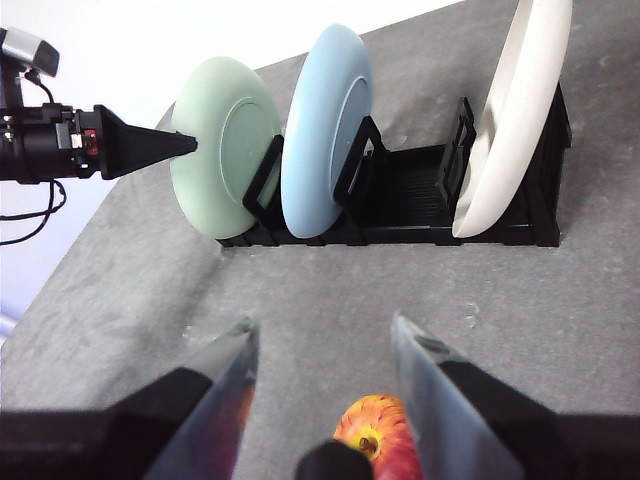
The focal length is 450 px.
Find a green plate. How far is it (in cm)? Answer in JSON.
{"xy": [225, 107], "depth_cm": 45.7}
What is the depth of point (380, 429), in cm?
28.1
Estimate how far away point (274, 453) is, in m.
0.382
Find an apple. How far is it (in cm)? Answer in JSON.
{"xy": [374, 427], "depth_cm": 28.5}
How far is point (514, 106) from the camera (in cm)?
24.8
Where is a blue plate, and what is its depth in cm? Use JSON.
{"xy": [332, 97], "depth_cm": 35.0}
